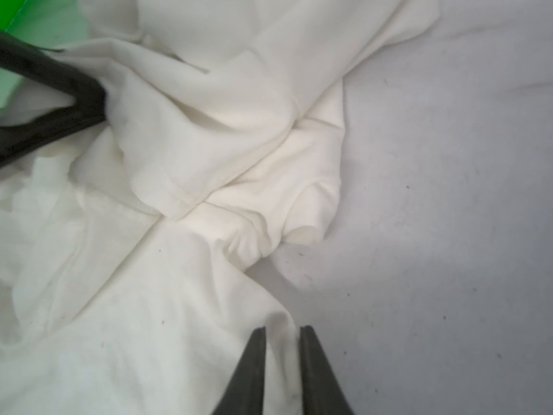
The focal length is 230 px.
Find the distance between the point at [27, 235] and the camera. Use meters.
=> 0.135 meters
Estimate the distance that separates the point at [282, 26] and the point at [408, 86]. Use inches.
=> 2.7 inches
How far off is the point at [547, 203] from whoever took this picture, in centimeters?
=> 8.9 centimeters
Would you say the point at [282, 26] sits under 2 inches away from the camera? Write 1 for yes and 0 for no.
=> 0
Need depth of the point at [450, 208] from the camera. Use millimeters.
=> 98 millimeters
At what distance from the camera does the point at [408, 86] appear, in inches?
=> 4.5 inches
